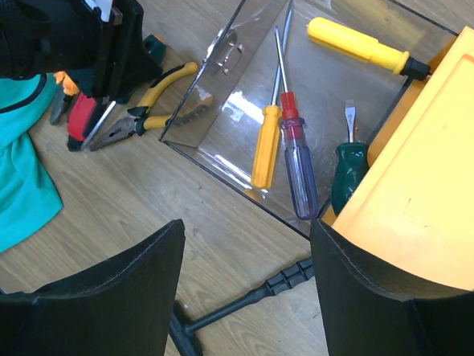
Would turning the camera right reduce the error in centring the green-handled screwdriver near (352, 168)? Yes.
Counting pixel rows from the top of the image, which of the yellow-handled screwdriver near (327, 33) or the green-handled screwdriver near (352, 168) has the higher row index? The green-handled screwdriver.
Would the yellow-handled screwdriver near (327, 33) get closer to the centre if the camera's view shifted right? Yes.
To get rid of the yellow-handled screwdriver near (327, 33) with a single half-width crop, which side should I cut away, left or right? Right.
